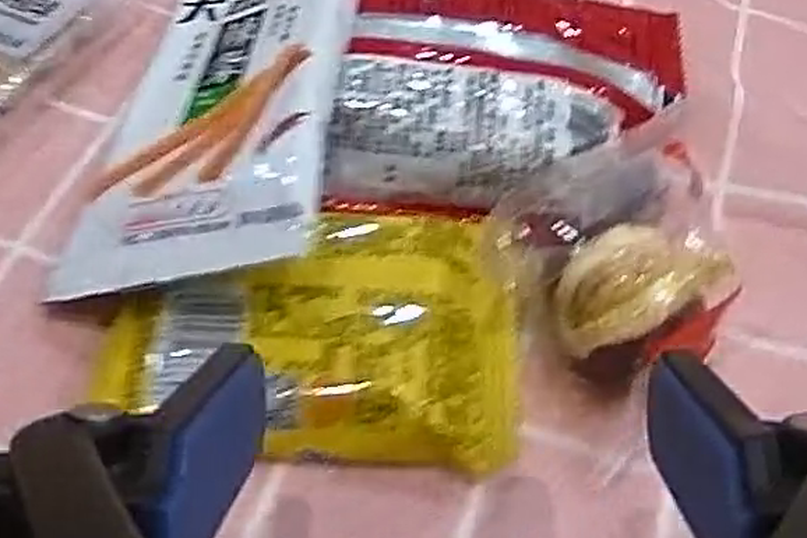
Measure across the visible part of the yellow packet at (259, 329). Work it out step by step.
Physical span ≈ 8.4 cm
Edge pixels: (111, 319), (515, 349)
Span in the image = √((515 - 111)² + (349 - 319)²) = 405 px
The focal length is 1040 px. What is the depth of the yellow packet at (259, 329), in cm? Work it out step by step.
Depth = focal length · physical span / span in the image = 1040 · 8.4 / 405 = 21.6 cm
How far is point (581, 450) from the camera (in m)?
0.21
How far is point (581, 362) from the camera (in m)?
0.22
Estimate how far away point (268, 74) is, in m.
0.23
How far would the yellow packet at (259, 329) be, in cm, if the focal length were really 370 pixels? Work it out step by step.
Depth = focal length · physical span / span in the image = 370 · 8.4 / 405 = 7.7 cm
